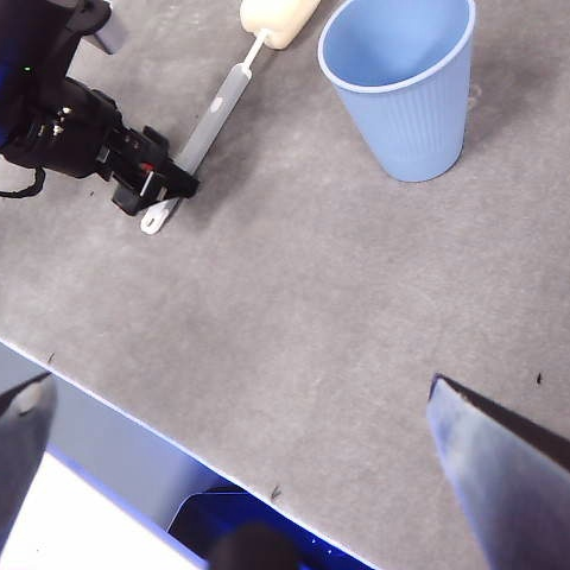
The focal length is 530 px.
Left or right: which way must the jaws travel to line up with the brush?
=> Left
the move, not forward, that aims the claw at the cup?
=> Right 3.1 inches, up 2.7 inches
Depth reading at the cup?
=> 10.7 inches
